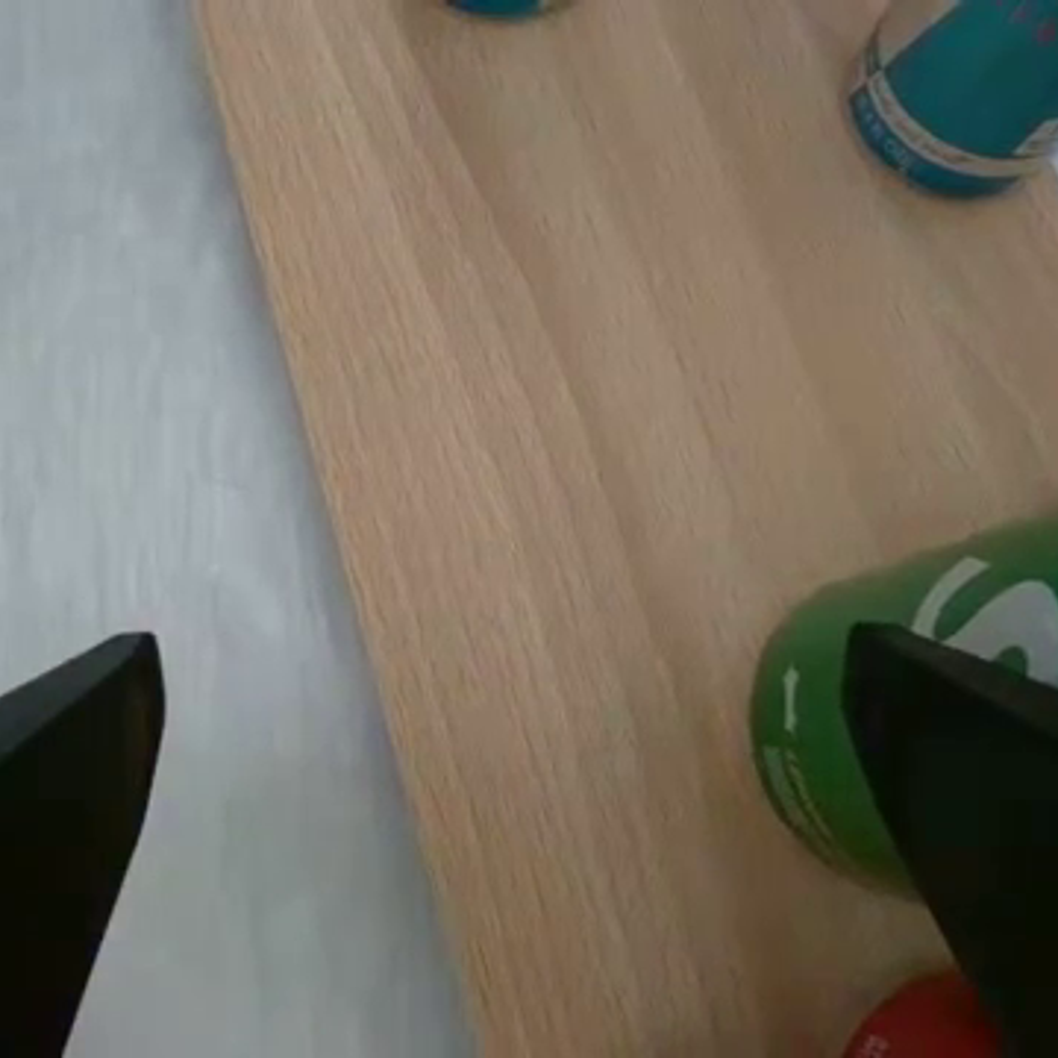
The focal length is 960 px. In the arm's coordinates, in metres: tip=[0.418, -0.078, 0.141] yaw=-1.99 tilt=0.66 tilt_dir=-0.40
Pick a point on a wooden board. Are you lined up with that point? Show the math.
Wooden board: at (692, 368)
Where the gripper would land if it went straight down: (469, 754)
Gap right in the picture ~ 0.052 m
Gap up in the picture ~ 0.087 m
Picture right, in the arm's axes = (cos(yaw), sin(yaw)) = (cos(-1.99), sin(-1.99)) = (-0.407, -0.913)
Picture up, in the arm's axes = (-sin(yaw), cos(yaw)) = (0.913, -0.407)
Move = gap right * picture right + gap up * picture up = 0.052 * (-0.407, -0.913) + 0.087 * (0.913, -0.407) = (0.058, -0.083) m
New position = tip + move = (0.418, -0.078) + (0.058, -0.083) = (0.476, -0.161) m
Distance to move = sqrt(0.058**2 + (-0.083)**2) = 0.101 m
Lined up (within 0.02 m)? 0.101 >= 0.02, so no
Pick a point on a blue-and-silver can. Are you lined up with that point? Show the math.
Blue-and-silver can: at (991, 74)
Where the gripper would land if it went straight down: (469, 754)
Gap right in the picture ~ 0.107 m
Gap up in the picture ~ 0.132 m
Picture right, in the arm's axes = (cos(yaw), sin(yaw)) = (cos(-1.99), sin(-1.99)) = (-0.407, -0.913)
Picture up, in the arm's axes = (-sin(yaw), cos(yaw)) = (0.913, -0.407)
Move = gap right * picture right + gap up * picture up = 0.107 * (-0.407, -0.913) + 0.132 * (0.913, -0.407) = (0.077, -0.151) m
New position = tip + move = (0.418, -0.078) + (0.077, -0.151) = (0.495, -0.229) m
Distance to move = sqrt(0.077**2 + (-0.151)**2) = 0.169 m
Lined up (within 0.02 m)? 0.169 >= 0.02, so no
